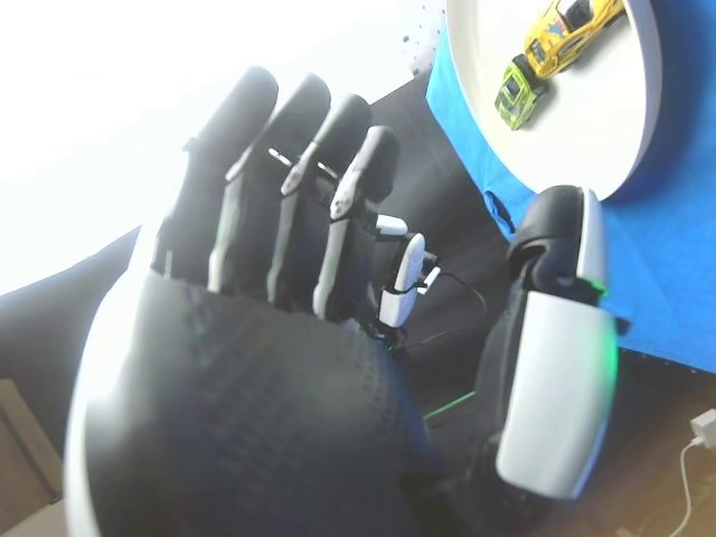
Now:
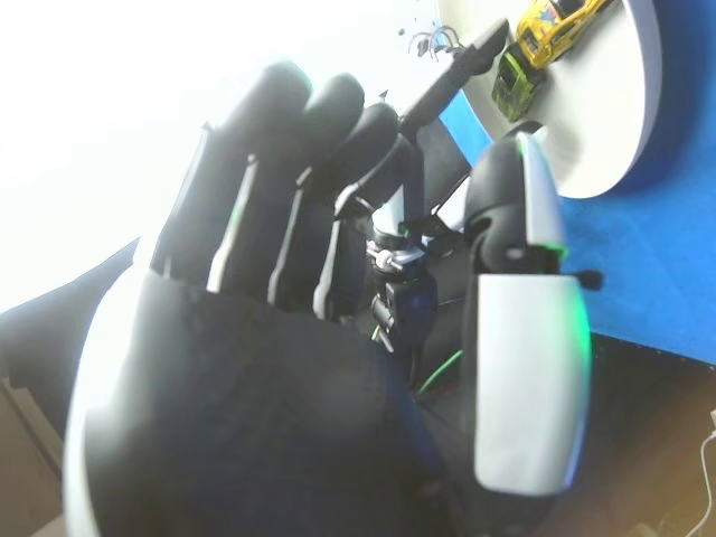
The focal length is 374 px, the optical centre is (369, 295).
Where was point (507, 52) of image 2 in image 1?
[512, 62]
